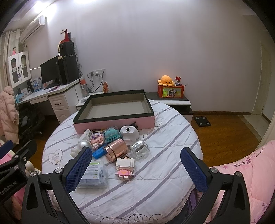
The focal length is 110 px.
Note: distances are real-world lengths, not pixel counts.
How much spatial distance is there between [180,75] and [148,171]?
1.49 meters

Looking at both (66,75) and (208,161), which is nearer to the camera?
(208,161)

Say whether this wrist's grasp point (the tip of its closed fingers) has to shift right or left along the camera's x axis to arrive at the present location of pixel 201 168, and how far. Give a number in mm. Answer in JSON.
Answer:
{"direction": "right", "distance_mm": 52}

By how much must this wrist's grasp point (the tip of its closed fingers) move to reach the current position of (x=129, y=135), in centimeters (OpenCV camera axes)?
(-1.7, 1.0, 15.7)

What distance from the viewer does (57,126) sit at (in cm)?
161.0

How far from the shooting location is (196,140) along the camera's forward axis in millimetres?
290

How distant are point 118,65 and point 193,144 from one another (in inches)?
54.17

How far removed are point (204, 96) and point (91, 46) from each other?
6.313 feet

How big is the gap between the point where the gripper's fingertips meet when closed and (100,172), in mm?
129

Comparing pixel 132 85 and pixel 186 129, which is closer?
pixel 186 129

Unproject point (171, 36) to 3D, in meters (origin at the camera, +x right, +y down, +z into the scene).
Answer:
(0.477, -1.095, 1.046)

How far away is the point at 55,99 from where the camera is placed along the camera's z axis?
1.02 metres

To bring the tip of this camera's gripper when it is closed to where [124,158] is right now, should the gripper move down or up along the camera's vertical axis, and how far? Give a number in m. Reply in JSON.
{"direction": "down", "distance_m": 0.063}

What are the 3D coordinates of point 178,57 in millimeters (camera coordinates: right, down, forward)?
(602, -834, 1212)

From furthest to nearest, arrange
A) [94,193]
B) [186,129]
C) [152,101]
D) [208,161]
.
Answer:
[208,161], [152,101], [186,129], [94,193]

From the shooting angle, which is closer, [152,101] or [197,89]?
[152,101]

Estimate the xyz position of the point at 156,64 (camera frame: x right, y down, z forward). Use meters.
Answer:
(0.287, -0.723, 1.299)

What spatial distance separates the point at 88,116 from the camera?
1.443 ft

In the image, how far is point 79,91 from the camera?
1.33m

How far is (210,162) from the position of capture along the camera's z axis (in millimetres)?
891

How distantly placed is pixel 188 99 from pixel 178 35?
3.297ft

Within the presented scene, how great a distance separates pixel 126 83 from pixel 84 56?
2.569ft

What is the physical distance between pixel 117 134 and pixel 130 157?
73 mm

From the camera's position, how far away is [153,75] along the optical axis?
4.538 ft

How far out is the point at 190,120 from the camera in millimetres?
1300

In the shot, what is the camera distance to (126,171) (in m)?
0.21

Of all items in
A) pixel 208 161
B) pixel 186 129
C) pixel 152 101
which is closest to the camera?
pixel 186 129
